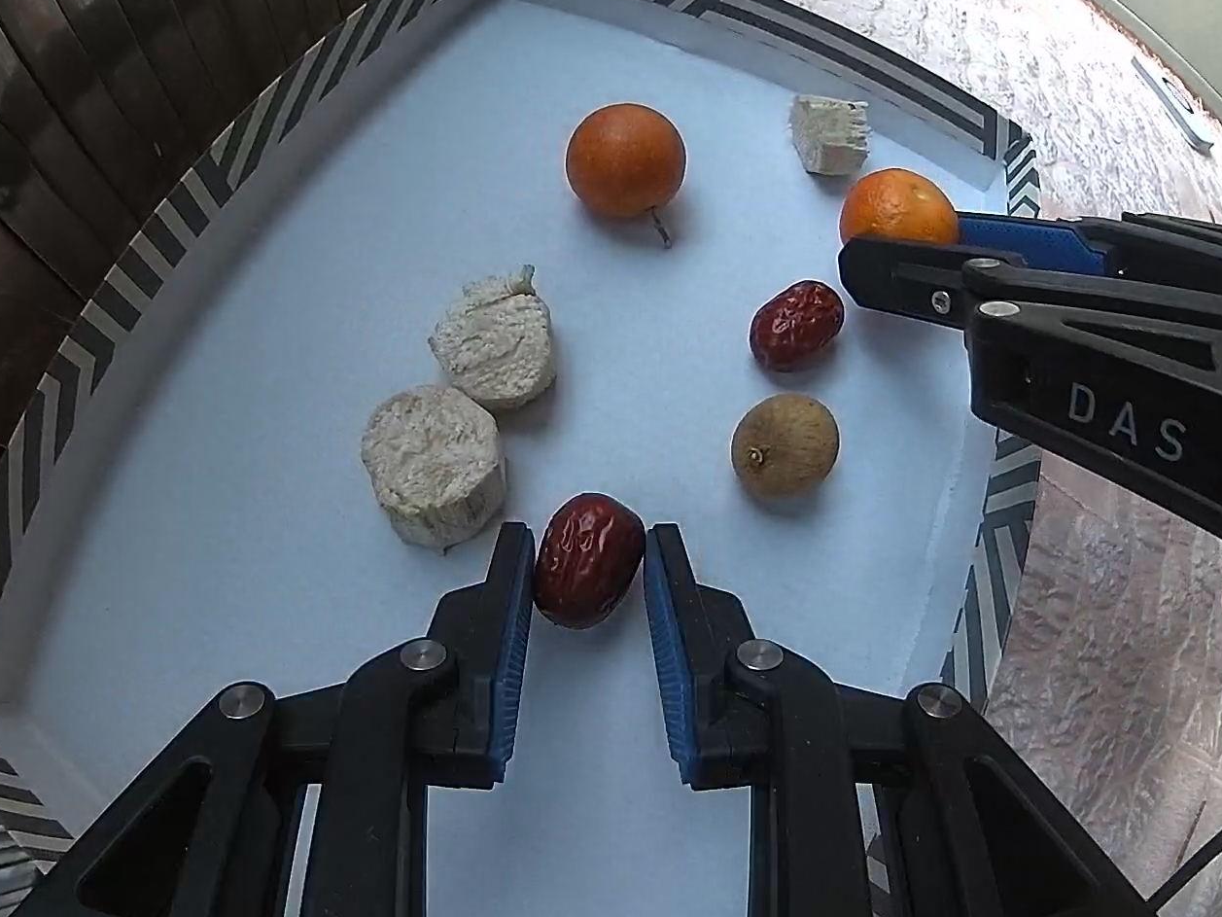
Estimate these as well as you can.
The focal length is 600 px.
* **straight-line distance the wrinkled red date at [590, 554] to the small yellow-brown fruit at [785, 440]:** 4.9 centimeters.
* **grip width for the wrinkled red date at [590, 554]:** 2.0 centimeters.
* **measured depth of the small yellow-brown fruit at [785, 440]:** 12.6 centimeters.
